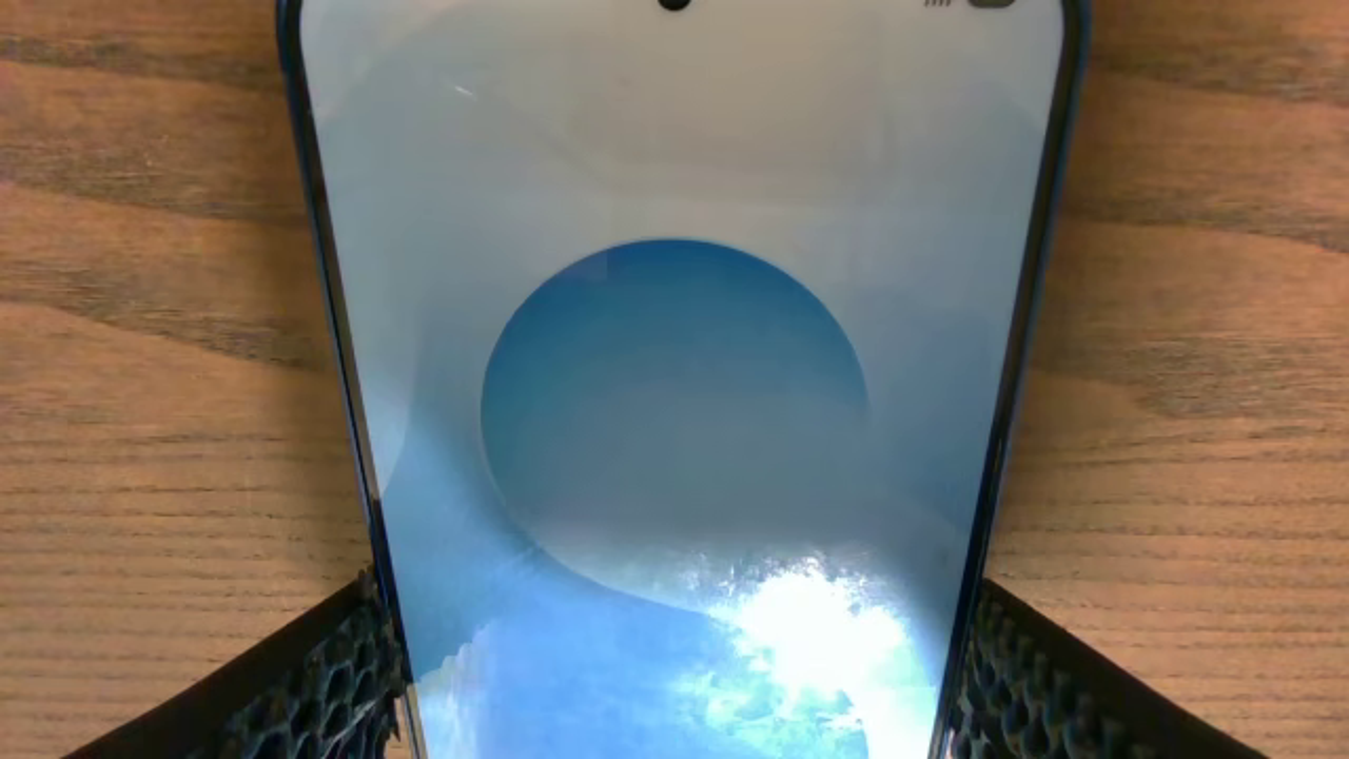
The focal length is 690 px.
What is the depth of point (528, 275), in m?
0.073
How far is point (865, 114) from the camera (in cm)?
6.7
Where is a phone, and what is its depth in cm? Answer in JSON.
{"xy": [681, 209], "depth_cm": 7.0}
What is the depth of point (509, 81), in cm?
6.6
